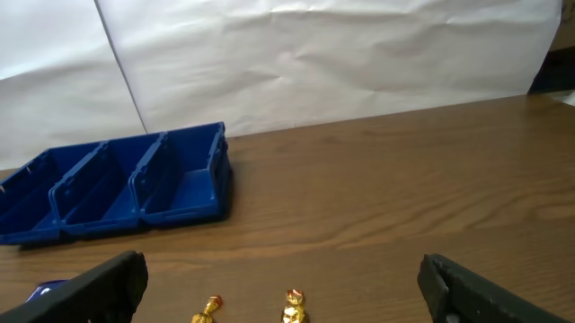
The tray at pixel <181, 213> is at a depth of 14.4 inches.
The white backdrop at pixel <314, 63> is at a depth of 21.4 inches.
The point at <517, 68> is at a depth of 22.5 inches.
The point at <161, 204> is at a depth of 15.9 inches.
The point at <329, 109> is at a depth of 23.3 inches.
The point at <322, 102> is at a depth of 23.0 inches.
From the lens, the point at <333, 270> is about 11.7 inches away.
